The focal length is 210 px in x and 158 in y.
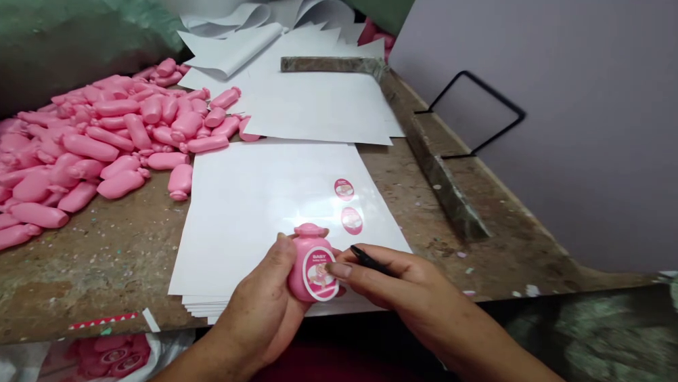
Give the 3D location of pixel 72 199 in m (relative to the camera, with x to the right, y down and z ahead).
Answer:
(-0.411, 0.013, 0.211)

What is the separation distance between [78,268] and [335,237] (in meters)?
0.36

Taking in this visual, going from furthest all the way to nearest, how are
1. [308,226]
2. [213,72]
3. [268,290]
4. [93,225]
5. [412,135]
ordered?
[213,72], [412,135], [93,225], [308,226], [268,290]

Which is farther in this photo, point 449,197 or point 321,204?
point 449,197

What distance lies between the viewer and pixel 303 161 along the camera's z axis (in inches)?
13.47

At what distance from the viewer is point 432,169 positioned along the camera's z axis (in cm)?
37.7

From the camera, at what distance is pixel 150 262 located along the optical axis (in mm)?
209

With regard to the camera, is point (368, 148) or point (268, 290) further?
point (368, 148)

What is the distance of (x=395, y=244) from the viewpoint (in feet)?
0.99

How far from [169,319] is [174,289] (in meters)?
0.05

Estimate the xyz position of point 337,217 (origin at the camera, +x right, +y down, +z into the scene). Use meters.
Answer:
(-0.003, 0.046, 0.290)

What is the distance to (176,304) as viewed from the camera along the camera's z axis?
0.19 meters

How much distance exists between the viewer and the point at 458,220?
335 mm

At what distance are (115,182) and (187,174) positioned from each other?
0.402ft

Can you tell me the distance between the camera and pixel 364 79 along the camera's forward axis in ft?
1.78

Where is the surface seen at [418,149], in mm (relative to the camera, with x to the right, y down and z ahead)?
(112, -82, 411)

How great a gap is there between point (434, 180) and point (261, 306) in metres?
0.33

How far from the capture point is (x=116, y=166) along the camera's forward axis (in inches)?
10.11

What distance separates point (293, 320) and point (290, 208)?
16.4 centimetres

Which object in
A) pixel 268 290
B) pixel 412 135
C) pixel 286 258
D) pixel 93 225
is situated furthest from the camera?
pixel 412 135

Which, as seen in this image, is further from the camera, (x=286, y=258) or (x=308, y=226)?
(x=308, y=226)

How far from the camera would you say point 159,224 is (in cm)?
24.3

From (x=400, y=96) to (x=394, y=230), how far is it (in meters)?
0.33
